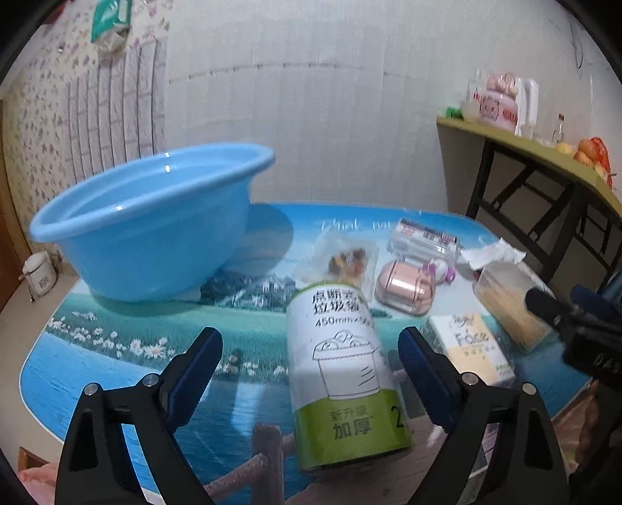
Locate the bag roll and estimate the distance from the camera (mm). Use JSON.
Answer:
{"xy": [342, 373], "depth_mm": 84}

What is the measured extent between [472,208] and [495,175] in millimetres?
157

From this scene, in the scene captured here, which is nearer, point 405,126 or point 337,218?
point 337,218

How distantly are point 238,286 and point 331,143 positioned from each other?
2.076 ft

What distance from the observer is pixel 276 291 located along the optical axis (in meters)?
0.190

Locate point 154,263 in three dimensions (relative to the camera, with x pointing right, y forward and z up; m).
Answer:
(-0.106, 0.137, 0.000)

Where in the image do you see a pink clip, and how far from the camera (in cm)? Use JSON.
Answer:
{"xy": [404, 289], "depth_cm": 16.5}

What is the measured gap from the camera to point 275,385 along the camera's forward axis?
123 millimetres

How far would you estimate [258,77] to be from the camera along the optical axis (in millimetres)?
538

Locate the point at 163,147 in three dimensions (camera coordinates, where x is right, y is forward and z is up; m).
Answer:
(-0.509, 0.639, 0.403)

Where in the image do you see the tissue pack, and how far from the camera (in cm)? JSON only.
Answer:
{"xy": [472, 349], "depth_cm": 11.6}

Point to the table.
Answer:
(103, 365)

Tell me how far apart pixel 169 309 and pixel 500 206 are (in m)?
0.836

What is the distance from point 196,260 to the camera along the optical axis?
16.7cm

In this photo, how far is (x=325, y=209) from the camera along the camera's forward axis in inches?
13.43

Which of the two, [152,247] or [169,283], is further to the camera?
[169,283]

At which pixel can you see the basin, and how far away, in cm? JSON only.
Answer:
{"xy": [143, 229], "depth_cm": 11.4}

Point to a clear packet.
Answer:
[345, 260]

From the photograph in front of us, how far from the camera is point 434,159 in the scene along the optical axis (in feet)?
2.271

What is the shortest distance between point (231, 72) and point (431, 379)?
2.665 ft

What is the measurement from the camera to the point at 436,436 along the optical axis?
0.302ft

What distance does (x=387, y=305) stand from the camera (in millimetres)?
181

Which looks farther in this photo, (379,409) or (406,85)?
(406,85)
